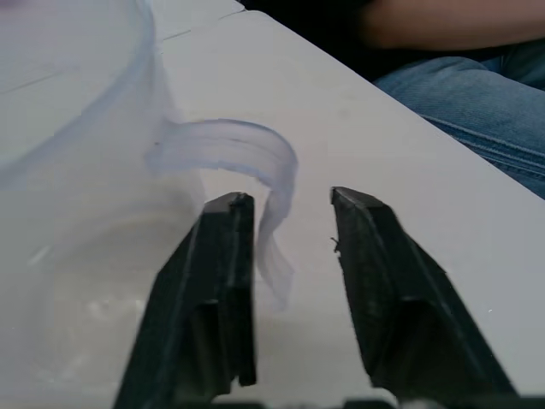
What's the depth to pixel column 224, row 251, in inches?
2.5 in from the camera.
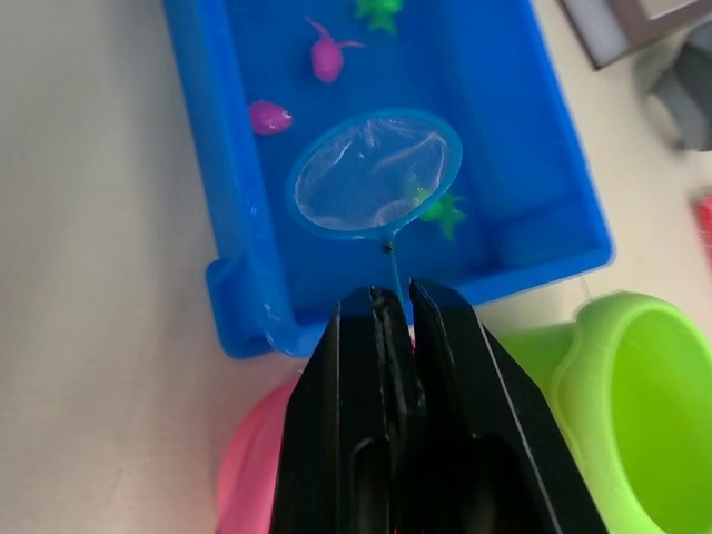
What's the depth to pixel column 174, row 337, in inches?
7.6 in from the camera.
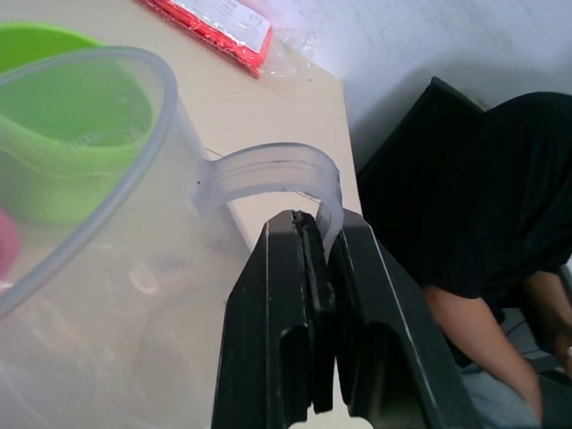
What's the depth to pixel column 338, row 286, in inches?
2.5 in from the camera.
